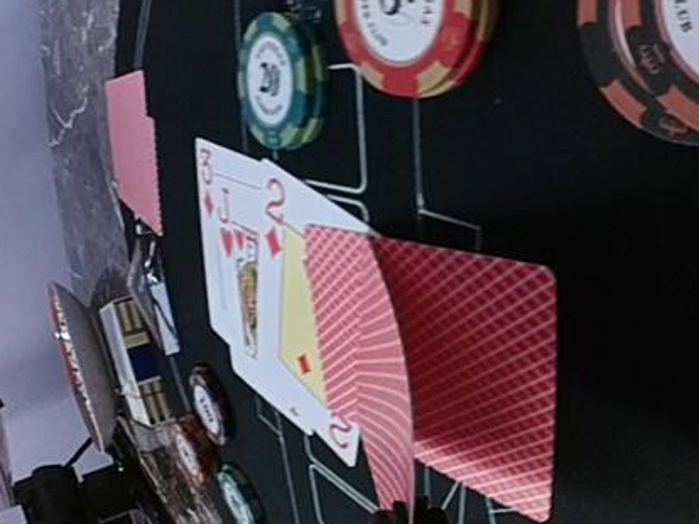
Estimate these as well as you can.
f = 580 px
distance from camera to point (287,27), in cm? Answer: 15
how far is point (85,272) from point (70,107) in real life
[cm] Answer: 18
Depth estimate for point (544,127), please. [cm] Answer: 10
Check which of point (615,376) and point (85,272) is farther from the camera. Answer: point (85,272)
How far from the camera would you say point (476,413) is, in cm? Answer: 13
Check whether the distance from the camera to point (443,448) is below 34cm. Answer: yes
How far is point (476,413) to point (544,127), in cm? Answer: 7
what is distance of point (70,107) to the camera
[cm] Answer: 48
